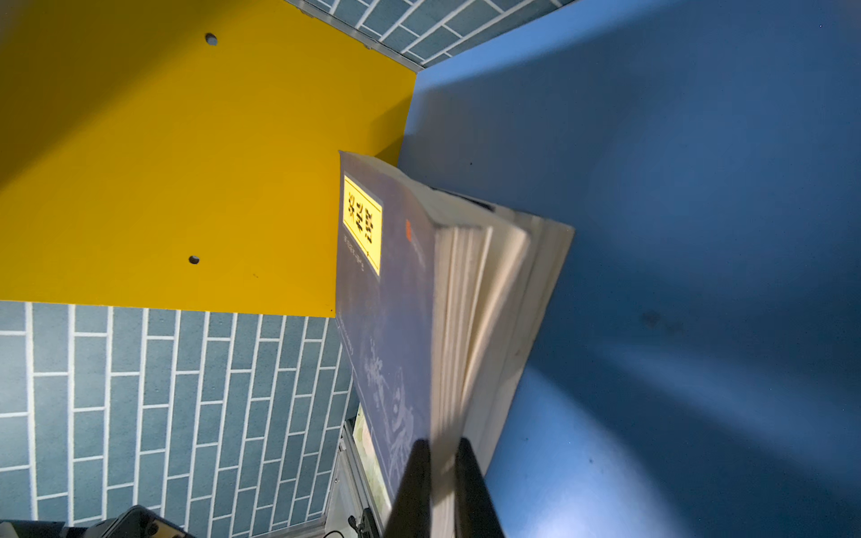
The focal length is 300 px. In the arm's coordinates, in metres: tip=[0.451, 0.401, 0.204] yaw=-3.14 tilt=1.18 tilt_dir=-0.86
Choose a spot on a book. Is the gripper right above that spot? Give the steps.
Book: at (467, 335)
Spot straight below the gripper: (527, 441)
Error right in the picture ≈ 0.019 m, after correcting for the viewing angle (in raw pixels, the point is left of the landing spot)
Error up in the picture ≈ 0.032 m
Picture right, in the arm's axes = (cos(yaw), sin(yaw)) = (cos(-3.14), sin(-3.14)) = (-1.000, -0.002)
Picture up, in the arm's axes = (-sin(yaw), cos(yaw)) = (0.002, -1.000)
Move = error right * picture right + error up * picture up = 0.019 * (-1.000, -0.002) + 0.032 * (0.002, -1.000) = (-0.019, -0.032) m
Goal = tip + move = (0.451, 0.401) + (-0.019, -0.032) = (0.432, 0.369) m
Length of the move = sqrt((-0.019)^2 + (-0.032)^2) = 0.037 m
Lined up (within 0.02 m)? 0.037 >= 0.02, so no
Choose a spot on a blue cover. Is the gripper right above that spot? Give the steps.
Blue cover: at (399, 419)
Spot straight below the gripper: (527, 441)
Error right in the picture ≈ -0.045 m
Error up in the picture ≈ 0.006 m
Picture right, in the arm's axes = (cos(yaw), sin(yaw)) = (cos(-3.14), sin(-3.14)) = (-1.000, -0.002)
Picture up, in the arm's axes = (-sin(yaw), cos(yaw)) = (0.002, -1.000)
Move = error right * picture right + error up * picture up = -0.045 * (-1.000, -0.002) + 0.006 * (0.002, -1.000) = (0.045, -0.006) m
Goal = tip + move = (0.451, 0.401) + (0.045, -0.006) = (0.496, 0.395) m
Length of the move = sqrt(0.045^2 + (-0.006)^2) = 0.045 m
Lined up (within 0.02 m)? 0.045 >= 0.02, so no
